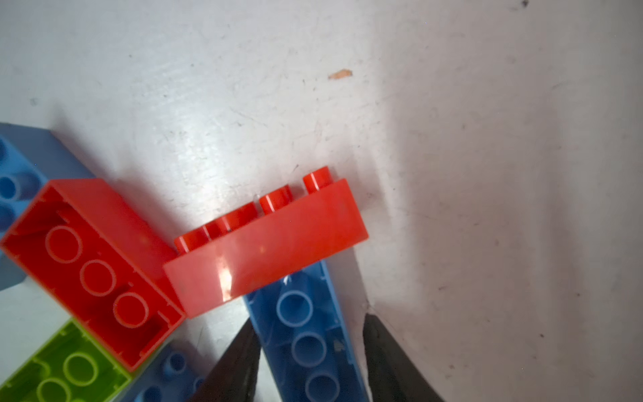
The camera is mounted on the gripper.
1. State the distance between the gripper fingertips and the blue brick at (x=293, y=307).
approx 16 millimeters
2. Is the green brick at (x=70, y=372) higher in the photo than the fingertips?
No.
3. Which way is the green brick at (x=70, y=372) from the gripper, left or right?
Hmm, left.
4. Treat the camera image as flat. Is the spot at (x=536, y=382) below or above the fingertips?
In the camera image, the spot at (x=536, y=382) is below the fingertips.
